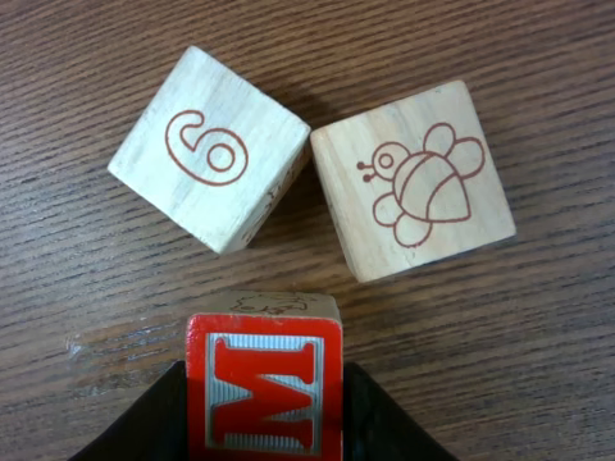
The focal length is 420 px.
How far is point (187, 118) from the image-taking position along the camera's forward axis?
0.259 ft

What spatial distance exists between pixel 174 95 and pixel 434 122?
4.9cm

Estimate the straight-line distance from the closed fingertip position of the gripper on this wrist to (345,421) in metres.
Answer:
0.020

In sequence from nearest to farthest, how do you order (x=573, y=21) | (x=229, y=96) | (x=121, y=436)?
(x=121, y=436)
(x=229, y=96)
(x=573, y=21)

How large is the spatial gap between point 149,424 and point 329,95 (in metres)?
0.086

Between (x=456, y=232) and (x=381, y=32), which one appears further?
(x=381, y=32)

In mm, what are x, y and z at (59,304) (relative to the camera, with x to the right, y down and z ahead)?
(-70, 21, 110)

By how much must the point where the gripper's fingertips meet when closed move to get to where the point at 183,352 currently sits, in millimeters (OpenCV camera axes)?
(-24, -1, 15)

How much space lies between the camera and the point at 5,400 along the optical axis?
111 millimetres

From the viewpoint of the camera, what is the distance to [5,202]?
0.363ft

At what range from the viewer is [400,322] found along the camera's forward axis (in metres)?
0.109

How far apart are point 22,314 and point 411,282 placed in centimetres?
10.8

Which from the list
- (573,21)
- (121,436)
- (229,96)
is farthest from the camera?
(573,21)

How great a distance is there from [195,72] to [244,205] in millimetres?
28

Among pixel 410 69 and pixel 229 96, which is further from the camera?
pixel 410 69

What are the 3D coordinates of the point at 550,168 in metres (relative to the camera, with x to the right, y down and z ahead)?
(0.060, -0.015, 0.108)

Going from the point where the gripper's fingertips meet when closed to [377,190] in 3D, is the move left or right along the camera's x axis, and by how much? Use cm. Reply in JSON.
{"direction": "right", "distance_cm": 2.2}

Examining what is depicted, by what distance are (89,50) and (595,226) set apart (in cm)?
14.0

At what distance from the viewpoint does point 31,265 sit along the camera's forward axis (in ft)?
0.363

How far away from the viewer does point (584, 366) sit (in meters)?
0.108

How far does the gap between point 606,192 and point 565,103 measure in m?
0.024

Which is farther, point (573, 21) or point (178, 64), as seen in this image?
point (573, 21)

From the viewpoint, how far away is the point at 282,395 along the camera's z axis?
0.255 feet

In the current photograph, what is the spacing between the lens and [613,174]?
10.8 centimetres

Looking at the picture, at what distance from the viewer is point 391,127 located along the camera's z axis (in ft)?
0.256

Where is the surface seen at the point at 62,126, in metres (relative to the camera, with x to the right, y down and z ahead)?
(-0.069, -0.029, 0.110)
